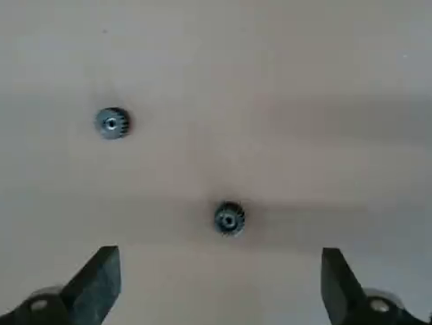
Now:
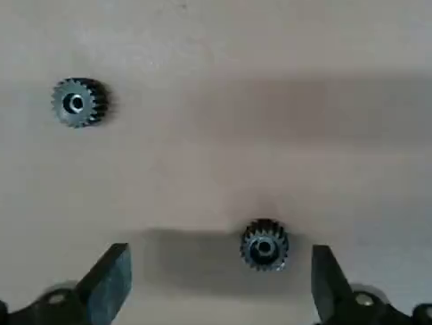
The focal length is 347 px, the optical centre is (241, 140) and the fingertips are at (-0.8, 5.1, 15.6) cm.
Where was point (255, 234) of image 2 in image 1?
[222, 212]
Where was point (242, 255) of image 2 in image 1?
[213, 225]
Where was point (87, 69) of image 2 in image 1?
[118, 101]
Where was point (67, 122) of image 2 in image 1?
[104, 136]
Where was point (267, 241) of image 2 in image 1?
[230, 216]
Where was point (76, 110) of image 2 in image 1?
[110, 128]
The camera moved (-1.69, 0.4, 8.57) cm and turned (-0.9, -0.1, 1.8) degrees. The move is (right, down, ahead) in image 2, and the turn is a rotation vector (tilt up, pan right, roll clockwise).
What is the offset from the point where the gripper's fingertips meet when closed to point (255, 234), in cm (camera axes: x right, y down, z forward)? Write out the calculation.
In image 1: (222, 212)
Lens distortion: small
Without the rotation = (222, 212) rotated by (0.9, 0.1, -1.8) degrees = (225, 207)
Parallax in x = 225 - 255 = -30 px
Pixels from centre = 225 - 241 = -16 px
Depth = (focal length · move right - pixels from centre · move ahead) / parallax = (347 · (-1.69) - (-16) · 8.57) / (-30) = (-586.43 - (-137.12)) / (-30) = -449.31 / (-30) = 15.0 cm
Right of the camera = (x - centre x) · depth / focal length = (255 - 241) · 15.0 / 347 = 0.6 cm
Down from the camera = (y - centre y) · depth / focal length = (234 - 140) · 15.0 / 347 = 4.1 cm
Offset = (right, down, depth) - fingertips = (0.6, 4.1, 15.0) - (-0.8, 5.1, 15.6) = (1.4, -1.0, -0.6) cm
If I closed now, would that point be between the fingertips? maybe
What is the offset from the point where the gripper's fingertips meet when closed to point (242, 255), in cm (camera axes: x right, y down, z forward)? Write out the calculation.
In image 1: (213, 225)
Lens distortion: small
Without the rotation = (213, 225) rotated by (0.9, 0.1, -1.8) degrees = (216, 220)
Parallax in y = 220 - 255 = -35 px
Pixels from centre = 220 - 140 = 80 px
Depth = (focal length · move down - pixels from centre · move ahead) / parallax = (347 · 0.4 - 80 · 8.57) / (-35) = (138.8 - 685.6) / (-35) = -546.8 / (-35) = 15.6 cm
Right of the camera = (x - centre x) · depth / focal length = (242 - 241) · 15.6 / 347 = 0.0 cm
Down from the camera = (y - centre y) · depth / focal length = (255 - 140) · 15.6 / 347 = 5.2 cm
Offset = (right, down, depth) - fingertips = (0.0, 5.2, 15.6) - (-0.8, 5.1, 15.6) = (0.8, 0.1, 0.0) cm
If I closed now, would that point be between the fingertips? yes
